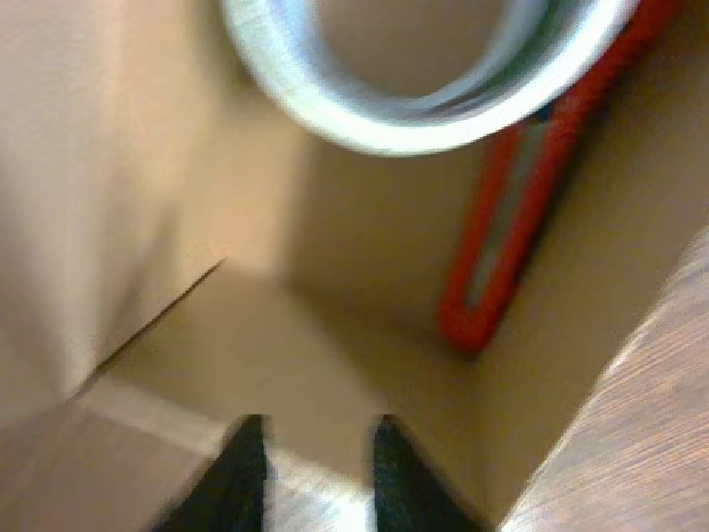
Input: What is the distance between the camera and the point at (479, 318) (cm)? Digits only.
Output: 21.3
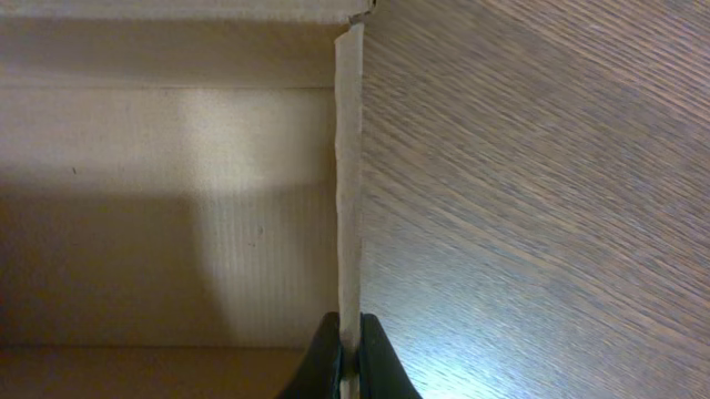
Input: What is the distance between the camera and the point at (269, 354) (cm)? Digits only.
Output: 18.8
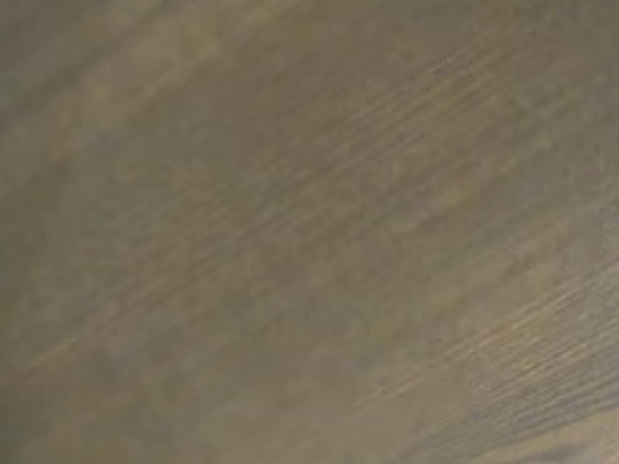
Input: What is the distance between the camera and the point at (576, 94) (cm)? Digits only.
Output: 43.3
